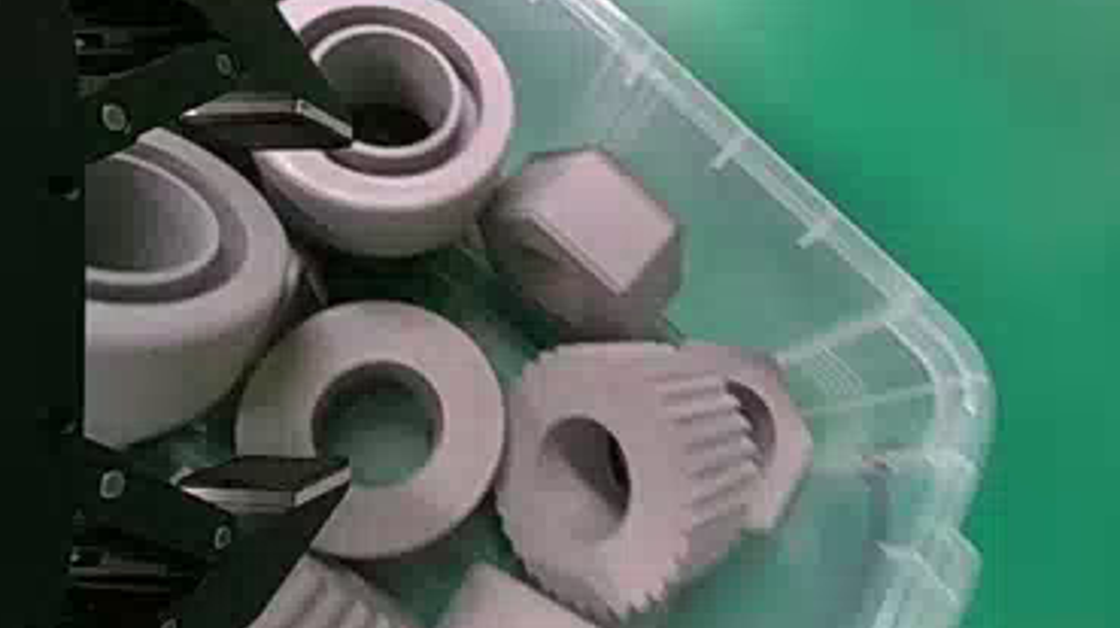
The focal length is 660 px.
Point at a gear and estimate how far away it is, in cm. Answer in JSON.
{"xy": [638, 411], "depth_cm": 24.4}
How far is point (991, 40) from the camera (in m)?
0.57
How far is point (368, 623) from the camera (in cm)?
19.7
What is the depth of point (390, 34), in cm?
25.0
